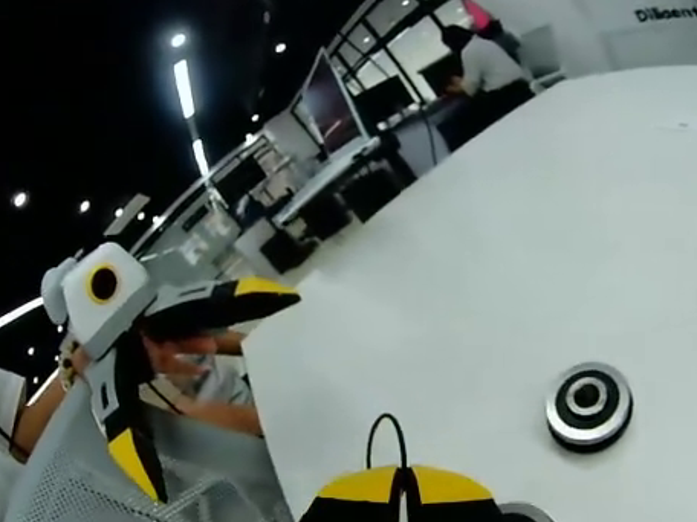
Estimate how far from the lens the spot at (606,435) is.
roughly 85 mm

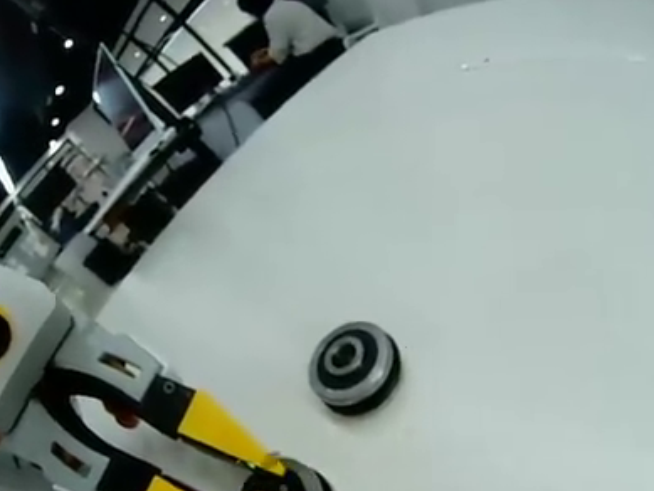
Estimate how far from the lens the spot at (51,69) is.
roughly 2772 mm

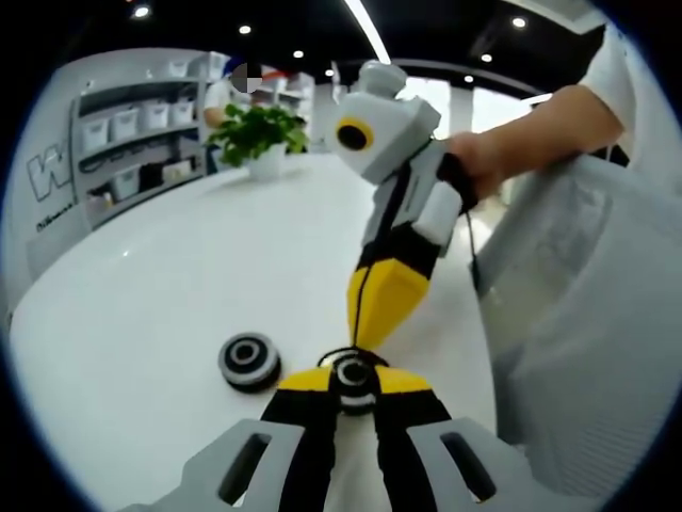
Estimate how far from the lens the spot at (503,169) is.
roughly 159 mm

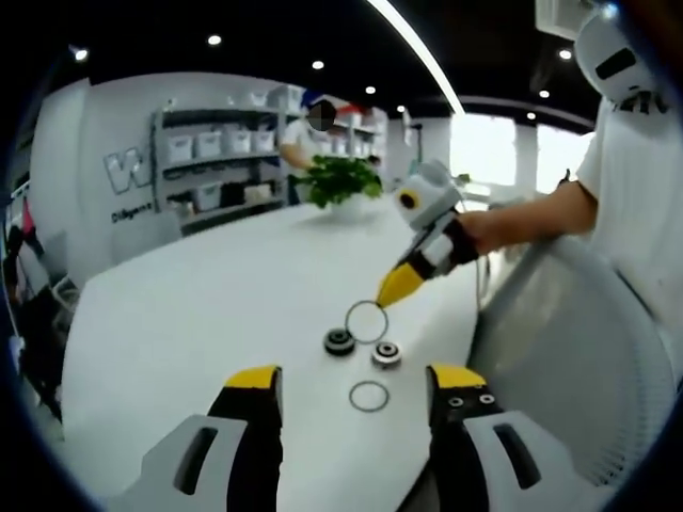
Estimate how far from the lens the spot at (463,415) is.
roughly 61 mm

